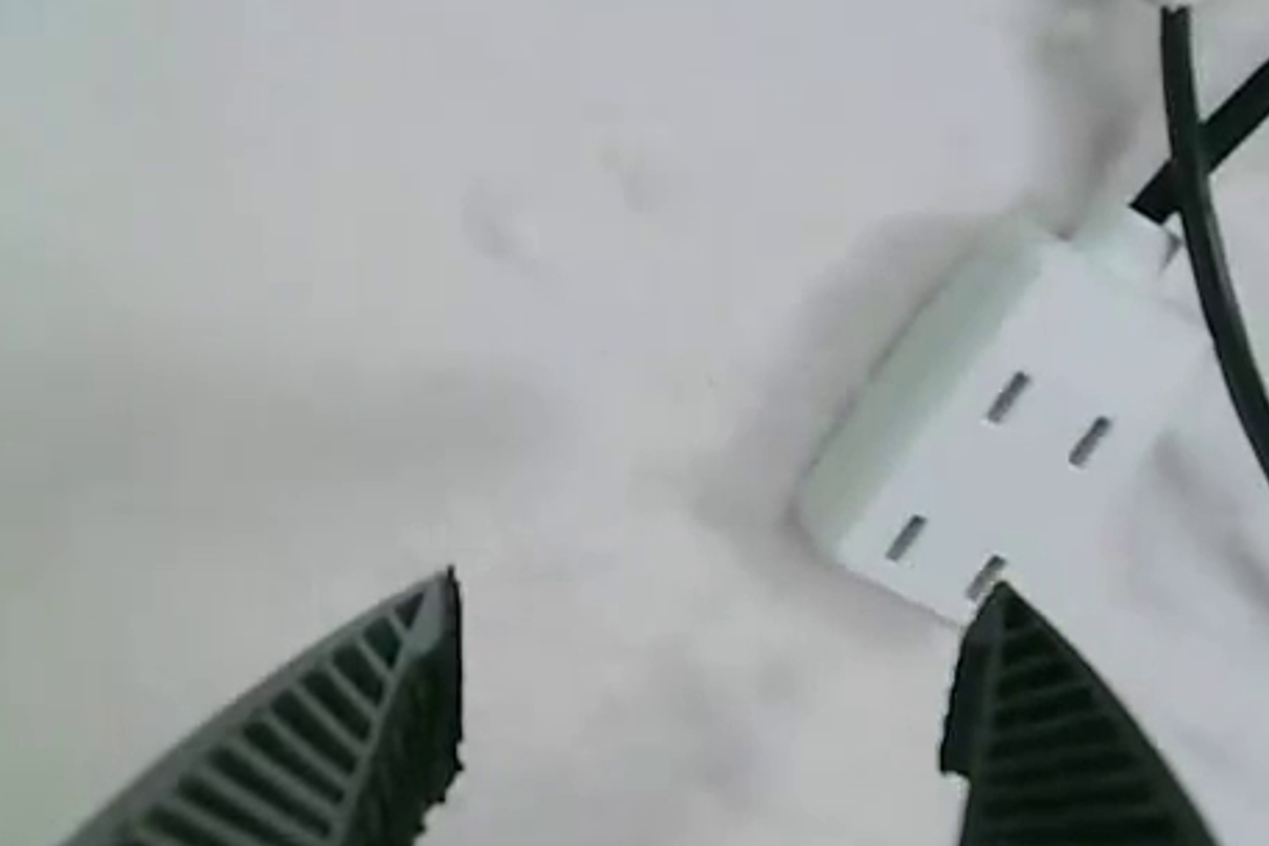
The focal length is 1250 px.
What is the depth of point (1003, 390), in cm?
17.1
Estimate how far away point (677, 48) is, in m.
0.159
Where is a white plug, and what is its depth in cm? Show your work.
Location: (975, 463)
Edge pixels: (904, 595), (1123, 211)
Apparent size = √((1123 − 904)² + (595 − 211)²) = 442 px
True size ≈ 6.0 cm
Distance = focal length × true size ÷ apparent size = 1250 × 6.0 ÷ 442 = 17.0 cm
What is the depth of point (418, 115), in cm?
16.4
